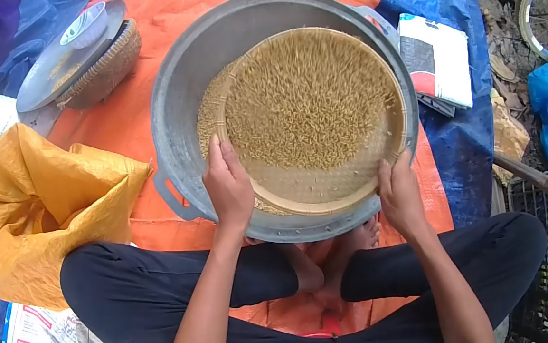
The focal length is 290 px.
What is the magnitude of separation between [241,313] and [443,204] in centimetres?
55.6

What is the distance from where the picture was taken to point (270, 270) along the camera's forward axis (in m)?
0.525

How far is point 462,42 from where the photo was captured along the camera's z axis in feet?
2.189

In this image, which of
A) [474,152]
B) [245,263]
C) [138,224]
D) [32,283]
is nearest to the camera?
[32,283]

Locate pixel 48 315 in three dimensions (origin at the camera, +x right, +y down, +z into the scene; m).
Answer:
(-0.694, 0.439, 0.621)

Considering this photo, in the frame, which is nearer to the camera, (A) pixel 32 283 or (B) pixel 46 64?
(A) pixel 32 283

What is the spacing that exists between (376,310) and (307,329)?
0.576ft

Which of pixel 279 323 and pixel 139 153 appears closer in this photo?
pixel 279 323

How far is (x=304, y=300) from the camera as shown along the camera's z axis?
2.092 feet

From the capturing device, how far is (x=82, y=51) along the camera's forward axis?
74.3 cm

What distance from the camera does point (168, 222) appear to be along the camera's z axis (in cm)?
69.2

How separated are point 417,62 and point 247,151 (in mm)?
564

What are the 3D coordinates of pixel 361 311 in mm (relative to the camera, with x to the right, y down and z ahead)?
(221, 335, 632)

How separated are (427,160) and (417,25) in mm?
393

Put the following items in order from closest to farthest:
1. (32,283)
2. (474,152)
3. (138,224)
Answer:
(32,283) < (474,152) < (138,224)

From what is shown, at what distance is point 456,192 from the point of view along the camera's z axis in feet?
2.038

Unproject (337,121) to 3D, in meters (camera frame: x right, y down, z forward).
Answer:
(0.088, -0.070, 0.399)

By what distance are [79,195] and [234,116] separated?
1.131 ft

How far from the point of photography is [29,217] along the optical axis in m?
0.486

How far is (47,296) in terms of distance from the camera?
1.234 ft

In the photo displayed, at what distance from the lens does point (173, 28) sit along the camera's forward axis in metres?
0.763

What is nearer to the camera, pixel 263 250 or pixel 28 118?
pixel 263 250

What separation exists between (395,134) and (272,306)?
469mm
